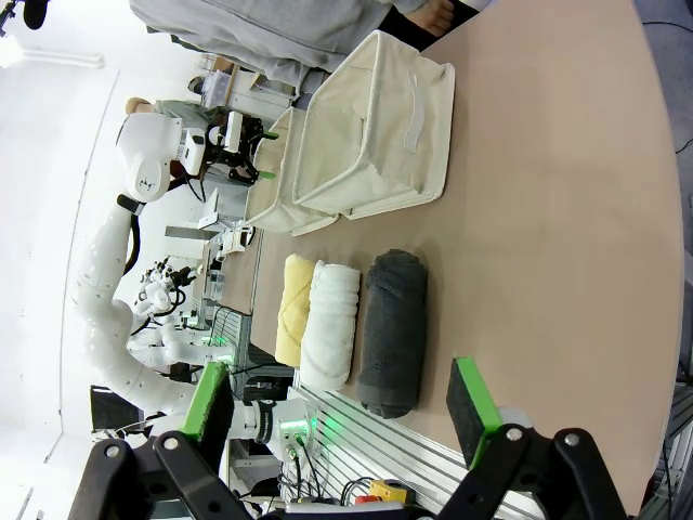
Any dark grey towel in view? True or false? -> true
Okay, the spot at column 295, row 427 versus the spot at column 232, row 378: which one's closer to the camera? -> The spot at column 295, row 427 sits closer.
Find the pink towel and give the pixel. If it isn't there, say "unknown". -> unknown
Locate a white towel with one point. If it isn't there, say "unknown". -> column 330, row 325
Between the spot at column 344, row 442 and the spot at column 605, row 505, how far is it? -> Best guess: 92.5 centimetres.
